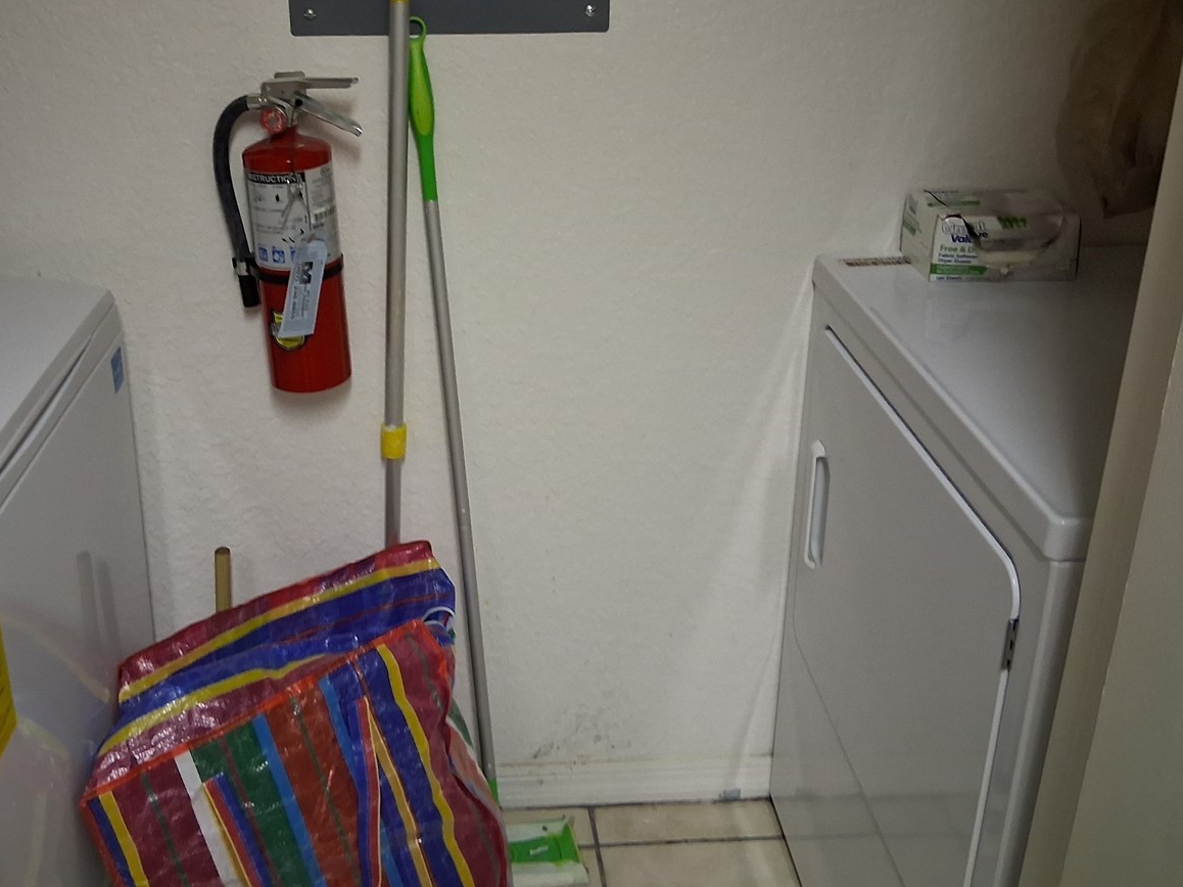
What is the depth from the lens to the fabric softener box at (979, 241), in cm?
158.0
